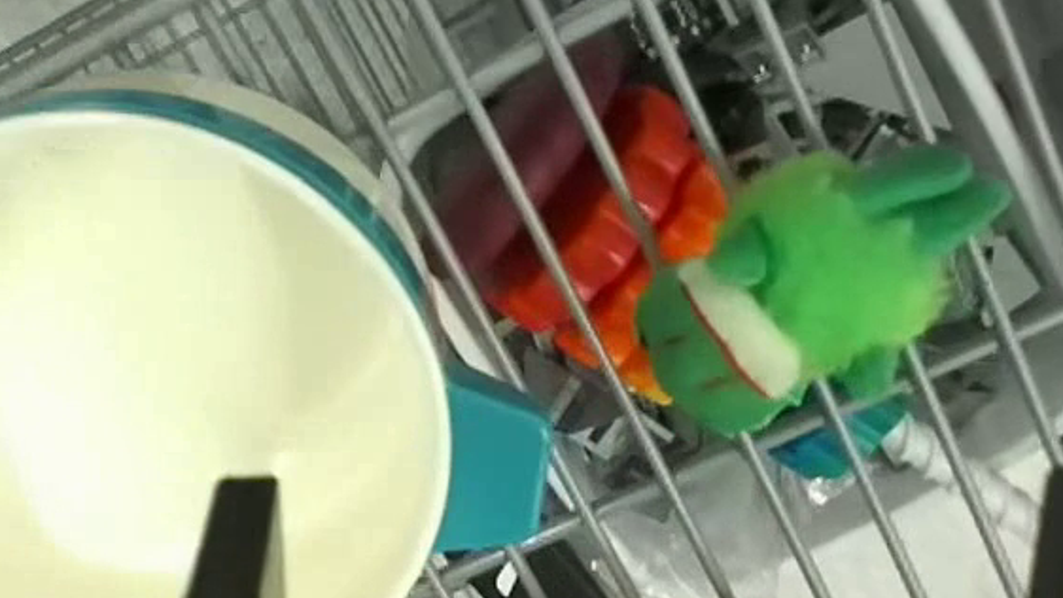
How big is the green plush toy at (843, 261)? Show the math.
True span ≈ 7.5 cm
Edge pixels: (687, 413), (958, 152)
Span in pixels = √((958 - 687)² + (413 - 152)²) = 376 px
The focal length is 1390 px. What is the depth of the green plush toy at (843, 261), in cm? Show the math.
Distance from the camera = focal length × true span / span in pixels = 1390 × 7.5 / 376 = 27.7 cm
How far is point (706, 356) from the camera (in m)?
0.286
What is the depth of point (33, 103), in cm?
24.0
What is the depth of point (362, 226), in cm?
23.8
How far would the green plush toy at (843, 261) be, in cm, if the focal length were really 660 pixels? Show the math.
Distance from the camera = focal length × true span / span in pixels = 660 × 7.5 / 376 = 13.2 cm
